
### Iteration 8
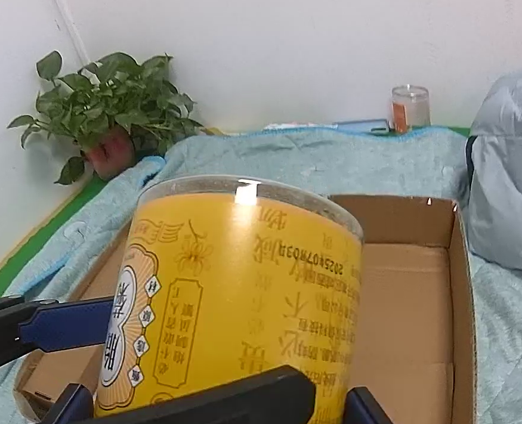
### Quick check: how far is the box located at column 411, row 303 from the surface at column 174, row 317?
34.5 cm


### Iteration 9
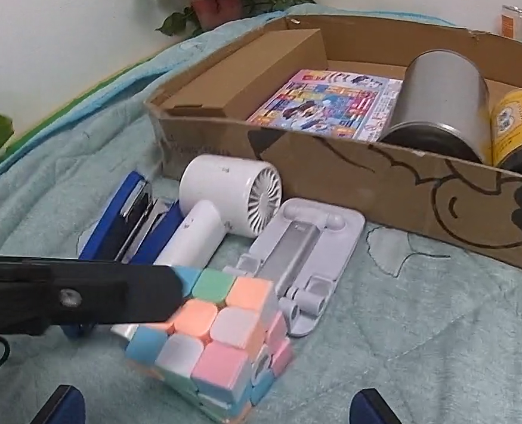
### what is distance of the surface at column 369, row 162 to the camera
22.8 cm

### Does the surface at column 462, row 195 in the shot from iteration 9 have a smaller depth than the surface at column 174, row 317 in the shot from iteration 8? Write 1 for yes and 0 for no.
0


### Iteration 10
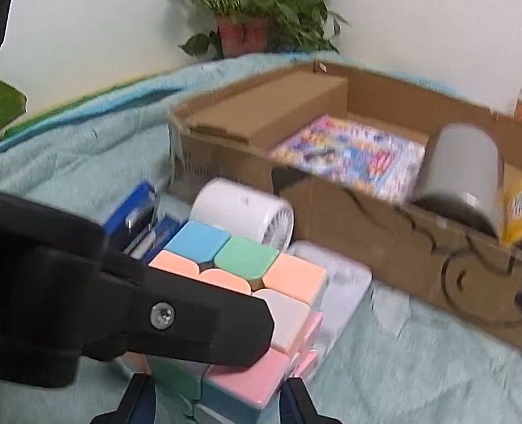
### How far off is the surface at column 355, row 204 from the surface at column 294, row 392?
15.7 cm


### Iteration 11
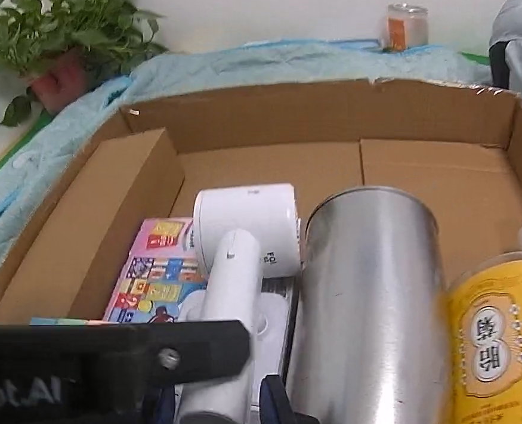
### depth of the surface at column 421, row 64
59.7 cm

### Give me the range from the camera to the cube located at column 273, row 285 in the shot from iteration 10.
12.4 cm

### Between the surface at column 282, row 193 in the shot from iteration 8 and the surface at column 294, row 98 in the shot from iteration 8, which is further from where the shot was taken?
the surface at column 294, row 98 in the shot from iteration 8

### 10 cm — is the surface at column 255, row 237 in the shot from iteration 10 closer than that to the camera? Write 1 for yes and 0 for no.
0

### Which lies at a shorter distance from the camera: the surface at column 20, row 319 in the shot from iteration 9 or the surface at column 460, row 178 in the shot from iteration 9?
the surface at column 20, row 319 in the shot from iteration 9

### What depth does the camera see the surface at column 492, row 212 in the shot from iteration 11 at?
28.6 cm

